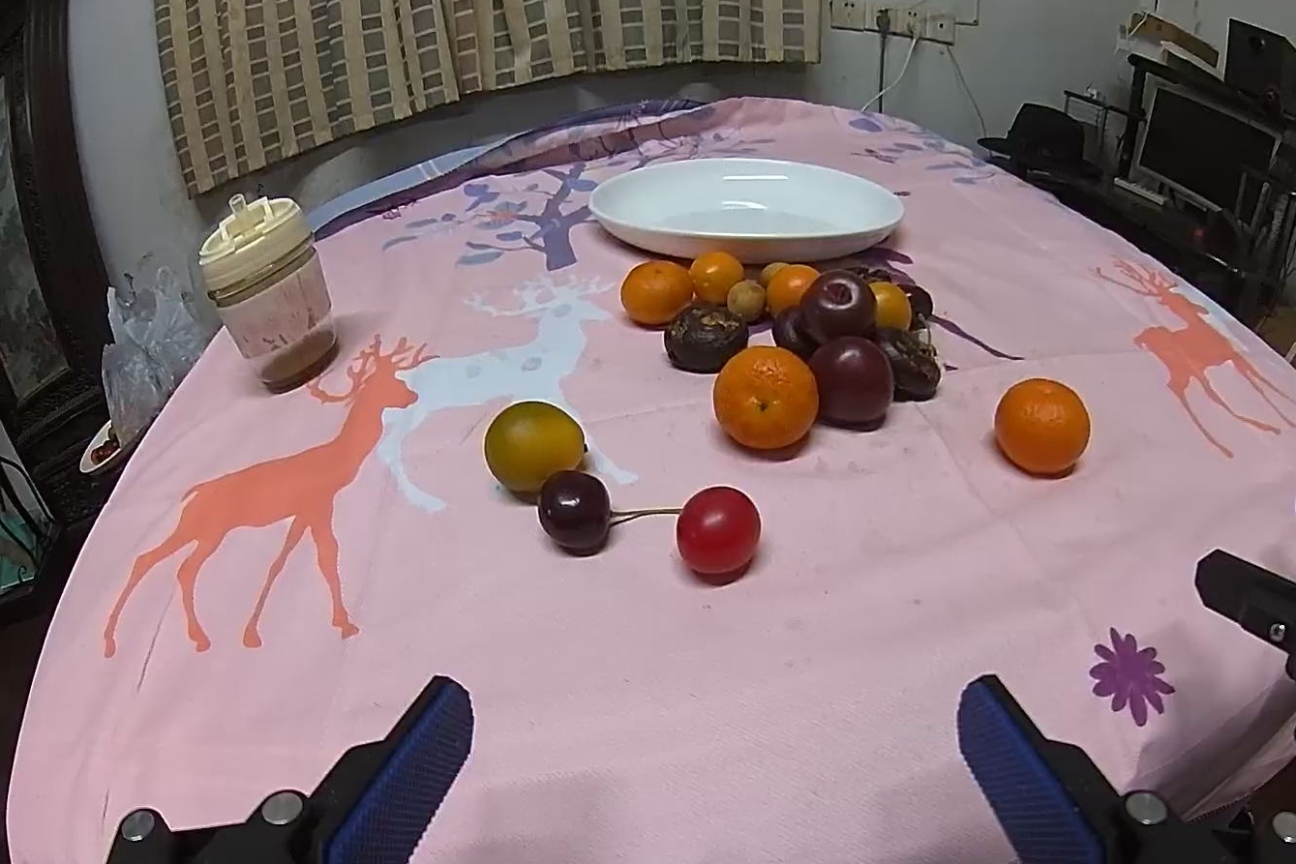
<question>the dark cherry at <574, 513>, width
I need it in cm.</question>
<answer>Looks like 2.9 centimeters.</answer>
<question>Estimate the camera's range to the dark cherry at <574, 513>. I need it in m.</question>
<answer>Somewhere near 0.211 meters.</answer>
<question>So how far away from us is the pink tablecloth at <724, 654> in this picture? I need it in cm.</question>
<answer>The camera is 18.5 centimeters from the pink tablecloth at <724, 654>.</answer>
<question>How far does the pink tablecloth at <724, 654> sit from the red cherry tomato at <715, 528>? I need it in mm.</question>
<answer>I get 42 millimeters.</answer>
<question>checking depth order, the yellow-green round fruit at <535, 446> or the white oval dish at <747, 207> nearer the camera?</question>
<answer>That's the yellow-green round fruit.</answer>
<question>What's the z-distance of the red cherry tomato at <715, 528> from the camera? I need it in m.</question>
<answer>0.198 meters from the camera.</answer>
